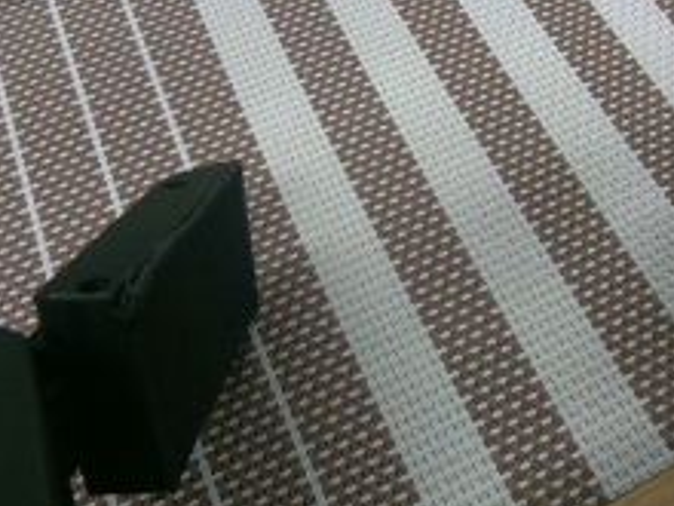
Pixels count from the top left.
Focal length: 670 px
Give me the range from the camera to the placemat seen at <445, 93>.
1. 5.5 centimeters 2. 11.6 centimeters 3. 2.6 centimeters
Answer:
2
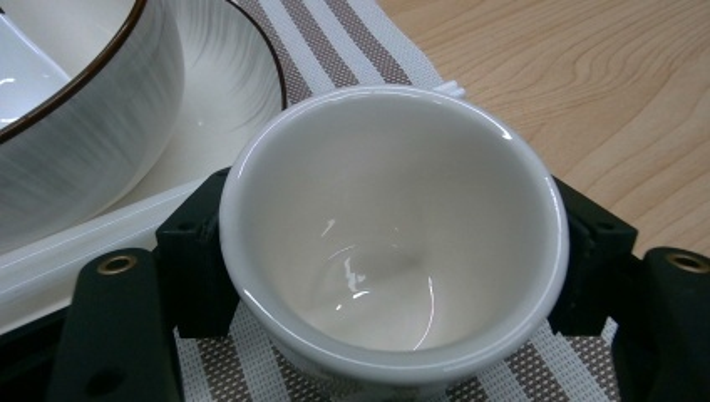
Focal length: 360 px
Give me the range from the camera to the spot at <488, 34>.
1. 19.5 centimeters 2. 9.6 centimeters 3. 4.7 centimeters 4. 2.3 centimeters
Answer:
1
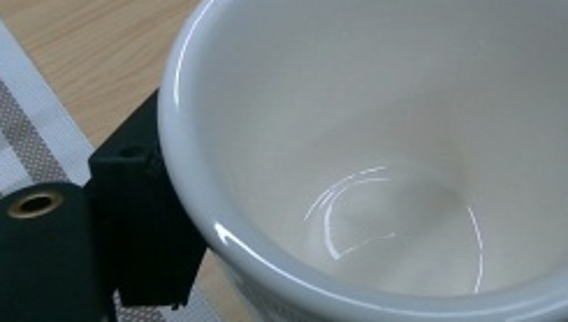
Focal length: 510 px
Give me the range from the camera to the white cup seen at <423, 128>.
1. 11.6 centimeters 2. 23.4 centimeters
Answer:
1
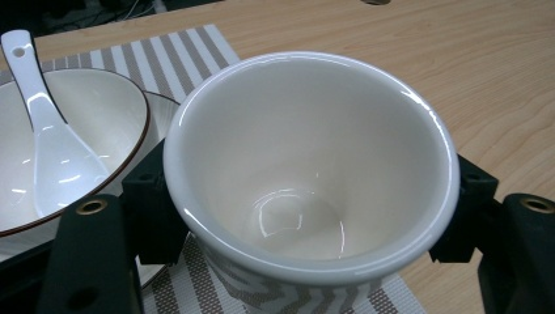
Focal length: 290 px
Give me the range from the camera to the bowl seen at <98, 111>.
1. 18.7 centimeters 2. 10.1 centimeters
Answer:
1
